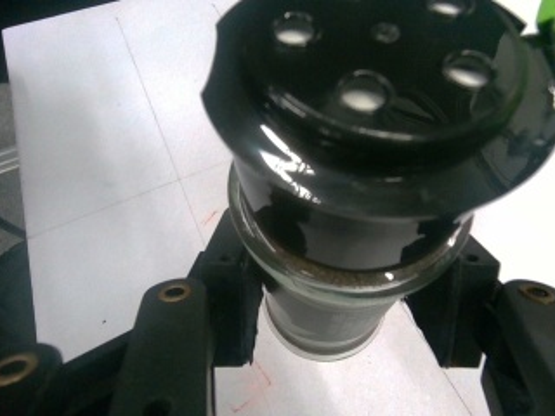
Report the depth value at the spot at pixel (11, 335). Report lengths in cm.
~29.9 cm

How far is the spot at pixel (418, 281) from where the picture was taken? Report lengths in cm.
~6.2 cm

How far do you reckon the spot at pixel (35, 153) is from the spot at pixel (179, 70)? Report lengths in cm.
~13.4 cm

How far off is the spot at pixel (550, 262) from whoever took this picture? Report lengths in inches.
~8.7 in

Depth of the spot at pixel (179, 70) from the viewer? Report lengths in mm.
~339 mm

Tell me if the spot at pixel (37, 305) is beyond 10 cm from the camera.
Yes

